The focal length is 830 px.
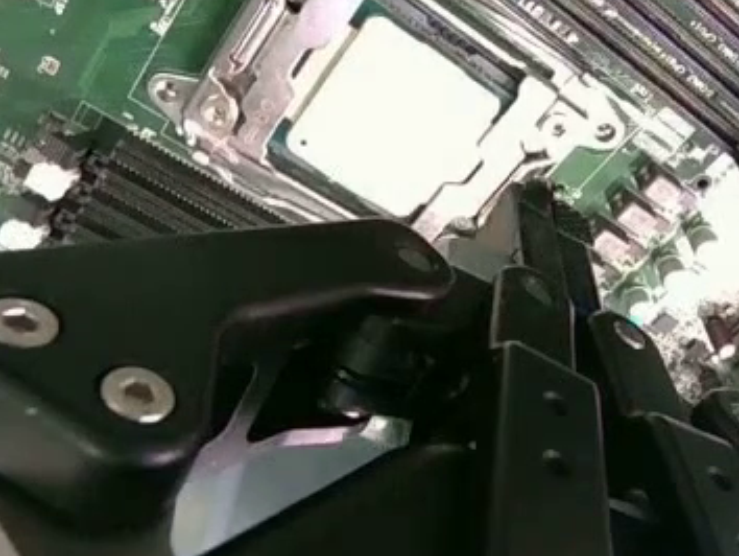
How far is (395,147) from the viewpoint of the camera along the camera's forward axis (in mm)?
206

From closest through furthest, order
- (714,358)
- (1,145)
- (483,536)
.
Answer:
(483,536) → (1,145) → (714,358)

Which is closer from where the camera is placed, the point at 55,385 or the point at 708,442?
the point at 55,385

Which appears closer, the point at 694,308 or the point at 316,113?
the point at 316,113

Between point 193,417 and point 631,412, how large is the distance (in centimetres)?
5.6

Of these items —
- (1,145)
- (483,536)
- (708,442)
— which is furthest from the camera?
(1,145)

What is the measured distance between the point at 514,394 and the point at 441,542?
0.76 inches

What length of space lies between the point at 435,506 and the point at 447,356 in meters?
0.033

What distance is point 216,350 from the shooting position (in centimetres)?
8.5

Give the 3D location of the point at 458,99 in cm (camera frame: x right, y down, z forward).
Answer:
(2.1, -4.3, 19.7)

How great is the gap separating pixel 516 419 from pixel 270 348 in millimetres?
30

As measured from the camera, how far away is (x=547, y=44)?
194mm

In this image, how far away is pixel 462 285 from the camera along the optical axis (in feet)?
0.394

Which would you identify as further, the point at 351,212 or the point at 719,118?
the point at 351,212

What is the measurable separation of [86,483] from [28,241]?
163 mm

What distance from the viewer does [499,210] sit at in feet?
0.493

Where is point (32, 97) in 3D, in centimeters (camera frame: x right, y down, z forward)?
(-8.2, -4.4, 21.4)

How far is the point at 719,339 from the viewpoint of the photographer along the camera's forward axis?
0.234 metres

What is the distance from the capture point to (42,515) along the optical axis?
0.075 metres

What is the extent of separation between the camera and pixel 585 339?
0.392 feet

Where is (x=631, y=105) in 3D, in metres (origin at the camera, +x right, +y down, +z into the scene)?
(0.066, -0.043, 0.201)

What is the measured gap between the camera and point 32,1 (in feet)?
0.653
